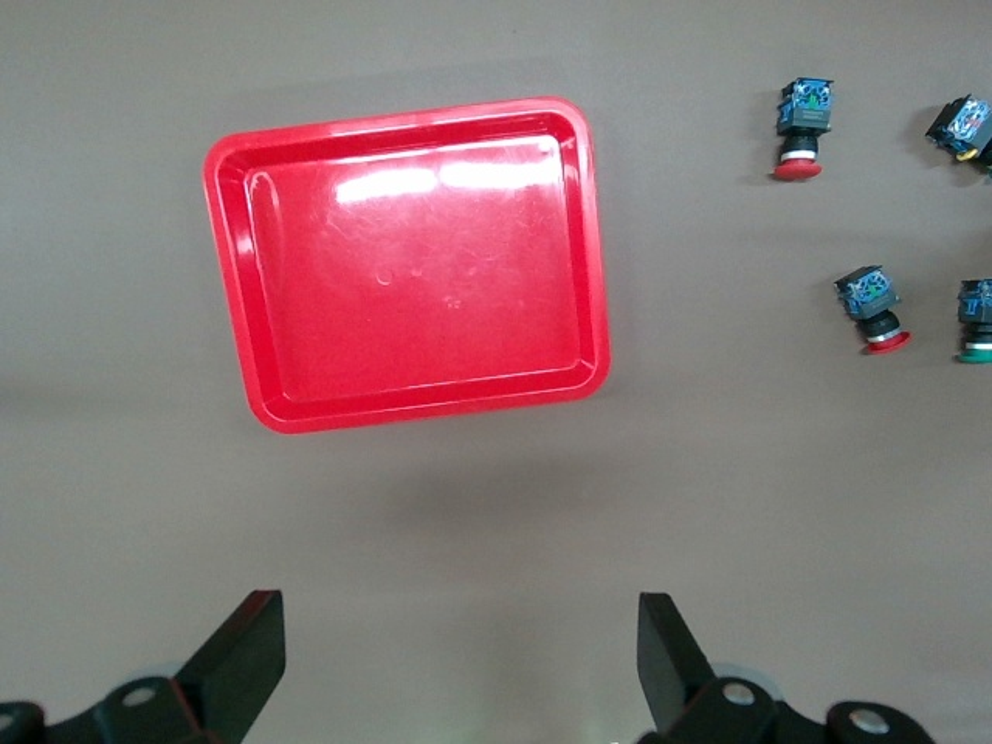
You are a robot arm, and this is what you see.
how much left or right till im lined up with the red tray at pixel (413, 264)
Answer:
left: 0.071 m
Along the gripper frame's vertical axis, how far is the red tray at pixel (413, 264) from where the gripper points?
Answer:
up: 0.133 m
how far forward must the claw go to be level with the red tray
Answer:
0.400 m
